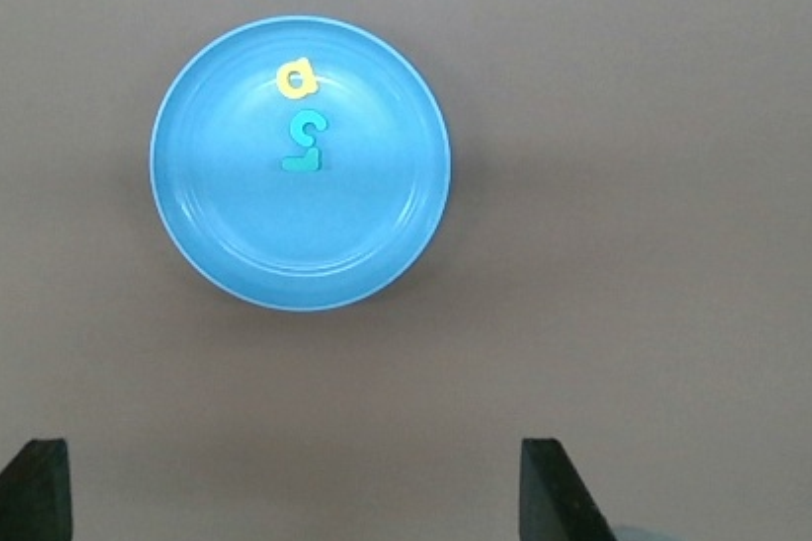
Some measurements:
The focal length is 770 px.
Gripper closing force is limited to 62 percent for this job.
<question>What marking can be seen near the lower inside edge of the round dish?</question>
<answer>Thin curved ring lines follow the dish's round shape.</answer>
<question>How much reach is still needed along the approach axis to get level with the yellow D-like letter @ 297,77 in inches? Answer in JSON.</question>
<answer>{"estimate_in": 14.0}</answer>
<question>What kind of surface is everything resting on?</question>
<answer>A plain greyish-brown surface</answer>
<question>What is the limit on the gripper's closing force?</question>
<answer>62 percent</answer>
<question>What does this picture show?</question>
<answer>A blue plate holding a yellow letter-like piece and teal pieces sits on a plain surface, with two dark gripper fingers at the bottom edge.</answer>
